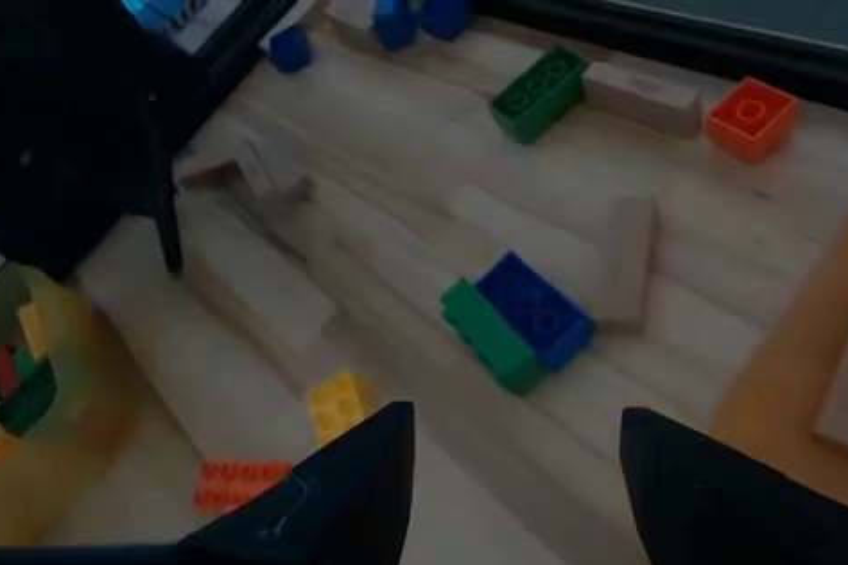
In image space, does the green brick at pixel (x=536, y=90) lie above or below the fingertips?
In the picture, the green brick at pixel (x=536, y=90) is above the fingertips.

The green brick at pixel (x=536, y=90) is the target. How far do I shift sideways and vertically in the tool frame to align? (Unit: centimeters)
It's 3.1 centimeters right and 6.6 centimeters up.

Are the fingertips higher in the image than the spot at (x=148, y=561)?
Yes.

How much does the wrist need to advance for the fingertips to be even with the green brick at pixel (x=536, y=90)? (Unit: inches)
About 12.1 inches, forward only.

